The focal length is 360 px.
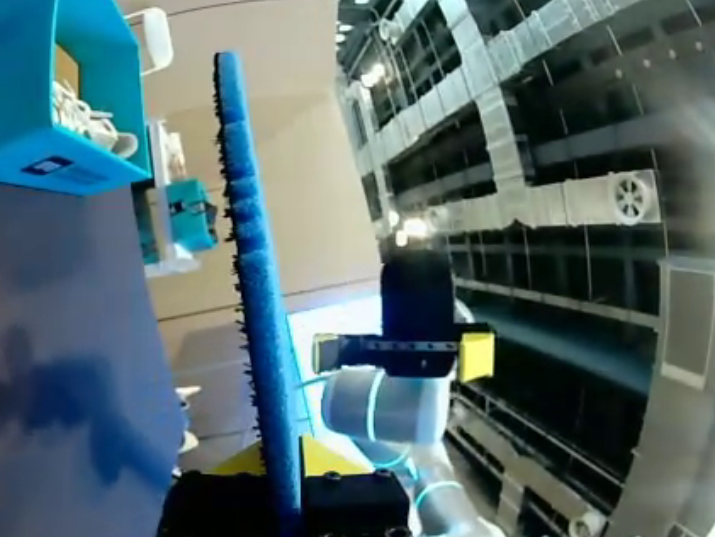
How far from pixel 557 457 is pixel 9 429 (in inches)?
221.44

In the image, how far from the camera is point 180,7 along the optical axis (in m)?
1.596

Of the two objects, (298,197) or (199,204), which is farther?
(298,197)

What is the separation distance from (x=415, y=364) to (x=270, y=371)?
9.54 inches

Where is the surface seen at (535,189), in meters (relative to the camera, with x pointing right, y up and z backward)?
(2.211, 0.982, -3.957)

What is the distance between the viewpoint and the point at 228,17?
1.795 metres

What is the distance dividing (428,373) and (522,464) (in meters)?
5.778

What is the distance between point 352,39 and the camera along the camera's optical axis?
6095 millimetres

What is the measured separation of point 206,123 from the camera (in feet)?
7.601

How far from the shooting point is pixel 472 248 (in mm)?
5807

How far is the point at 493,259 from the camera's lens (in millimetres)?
5414

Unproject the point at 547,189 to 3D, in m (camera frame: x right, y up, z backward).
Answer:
(2.296, 0.959, -3.797)

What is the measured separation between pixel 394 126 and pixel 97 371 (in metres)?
6.586

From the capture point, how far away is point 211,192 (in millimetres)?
2270

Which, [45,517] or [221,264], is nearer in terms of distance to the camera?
[45,517]

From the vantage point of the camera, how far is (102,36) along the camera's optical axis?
1.409ft

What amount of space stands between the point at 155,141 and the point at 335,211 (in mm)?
1299

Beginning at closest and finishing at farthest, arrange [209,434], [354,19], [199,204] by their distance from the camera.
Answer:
1. [199,204]
2. [209,434]
3. [354,19]

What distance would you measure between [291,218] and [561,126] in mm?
3474

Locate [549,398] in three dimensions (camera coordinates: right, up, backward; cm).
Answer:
(282.2, -173.1, -437.4)

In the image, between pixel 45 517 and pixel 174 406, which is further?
pixel 174 406

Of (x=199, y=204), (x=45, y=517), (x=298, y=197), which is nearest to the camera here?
(x=45, y=517)

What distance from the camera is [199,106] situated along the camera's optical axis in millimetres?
2355
